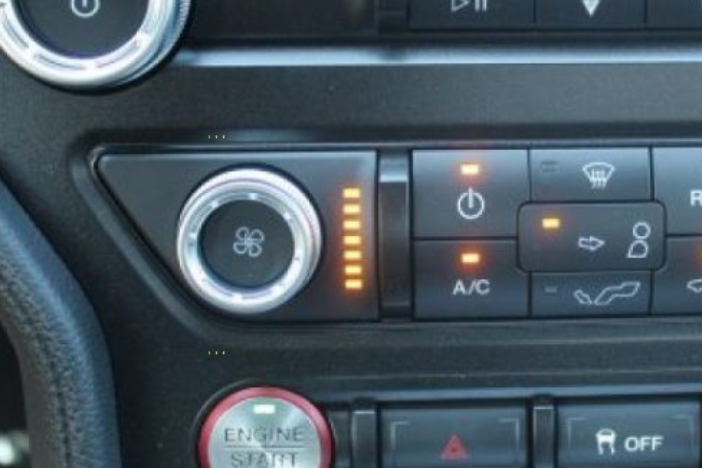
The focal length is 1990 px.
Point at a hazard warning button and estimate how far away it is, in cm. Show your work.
Position in the image: (453, 444)
Edges: (381, 447), (527, 441)
Apparent size = sqrt((527 - 381)^2 + (447 - 441)^2) = 146 px
Physical size ≈ 3.8 cm
Depth = focal length * physical size / apparent size = 1990 * 3.8 / 146 = 51.8 cm
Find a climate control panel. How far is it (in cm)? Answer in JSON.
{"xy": [580, 225], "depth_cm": 50.2}
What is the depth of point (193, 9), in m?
0.49
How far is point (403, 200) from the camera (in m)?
0.50
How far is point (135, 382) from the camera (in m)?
0.52
